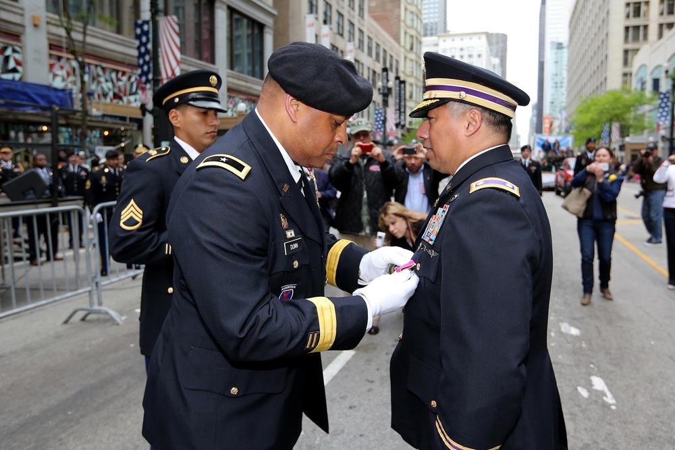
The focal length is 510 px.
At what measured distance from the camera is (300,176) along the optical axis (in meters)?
1.96

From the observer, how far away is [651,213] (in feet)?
37.5

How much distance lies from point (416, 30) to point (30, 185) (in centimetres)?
7582

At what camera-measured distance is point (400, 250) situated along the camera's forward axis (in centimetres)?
242

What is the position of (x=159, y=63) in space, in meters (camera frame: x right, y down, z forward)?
(-3.36, -3.05, 9.70)

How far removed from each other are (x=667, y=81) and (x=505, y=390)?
64.2 metres

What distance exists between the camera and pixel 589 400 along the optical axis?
13.8 feet

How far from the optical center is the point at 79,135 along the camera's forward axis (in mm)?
15867

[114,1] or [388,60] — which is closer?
[114,1]

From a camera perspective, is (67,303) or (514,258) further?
(67,303)

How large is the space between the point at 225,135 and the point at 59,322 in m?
5.56

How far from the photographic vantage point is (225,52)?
2559 cm

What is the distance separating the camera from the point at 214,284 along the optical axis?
4.94 feet

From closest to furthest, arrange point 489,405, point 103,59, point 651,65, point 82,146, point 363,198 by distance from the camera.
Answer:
1. point 489,405
2. point 363,198
3. point 82,146
4. point 103,59
5. point 651,65

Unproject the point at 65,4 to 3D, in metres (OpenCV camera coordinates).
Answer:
(-7.04, -5.72, 13.29)

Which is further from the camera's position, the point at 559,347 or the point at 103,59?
the point at 103,59

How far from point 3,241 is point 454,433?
774 cm

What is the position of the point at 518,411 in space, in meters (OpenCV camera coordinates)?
(0.59, 0.60, 1.66)

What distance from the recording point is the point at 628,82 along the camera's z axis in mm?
76875

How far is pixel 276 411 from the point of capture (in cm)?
183

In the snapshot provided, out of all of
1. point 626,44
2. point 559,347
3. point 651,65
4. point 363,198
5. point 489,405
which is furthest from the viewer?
point 626,44

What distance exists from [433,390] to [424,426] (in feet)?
0.77

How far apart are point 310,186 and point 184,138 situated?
1.60 m
